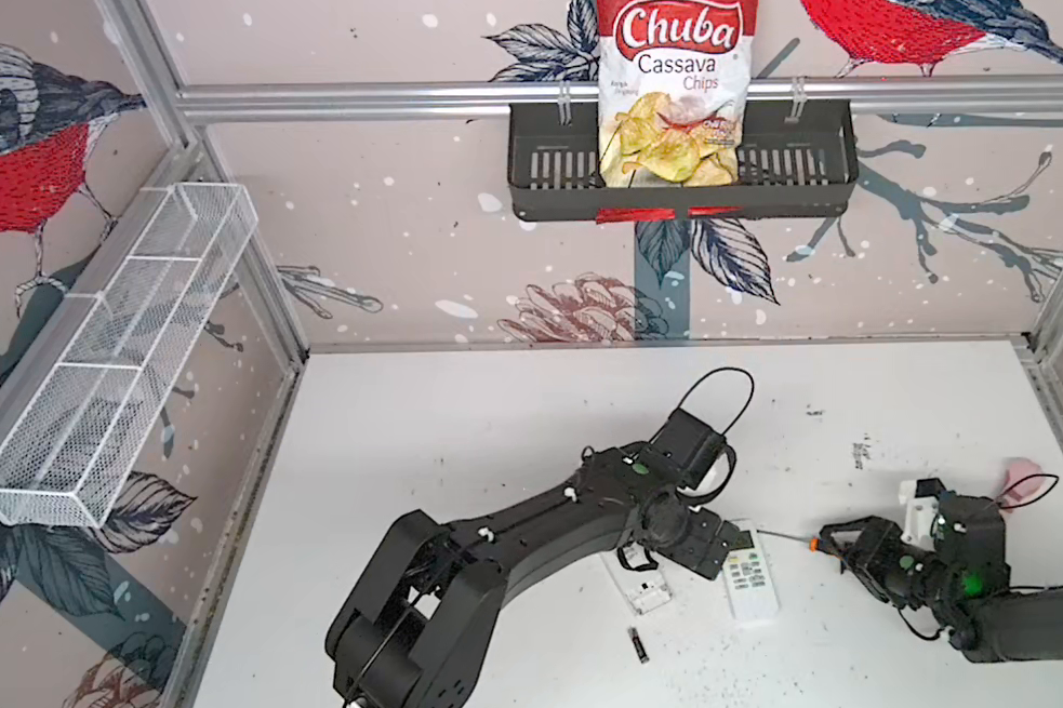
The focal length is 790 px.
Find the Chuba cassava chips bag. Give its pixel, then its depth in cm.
(676, 38), 84.3 cm
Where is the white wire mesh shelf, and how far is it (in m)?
(71, 446), 0.718 m
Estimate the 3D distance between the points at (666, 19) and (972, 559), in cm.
63.5
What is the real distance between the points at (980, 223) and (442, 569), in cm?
92.9
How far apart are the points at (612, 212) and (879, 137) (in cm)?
38.3
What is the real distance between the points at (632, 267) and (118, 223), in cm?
64.9
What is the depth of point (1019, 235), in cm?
113.0
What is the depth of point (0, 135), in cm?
72.5
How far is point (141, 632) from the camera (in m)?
0.903
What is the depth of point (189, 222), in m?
0.943
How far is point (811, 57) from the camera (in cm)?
94.8
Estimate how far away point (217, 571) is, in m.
1.043
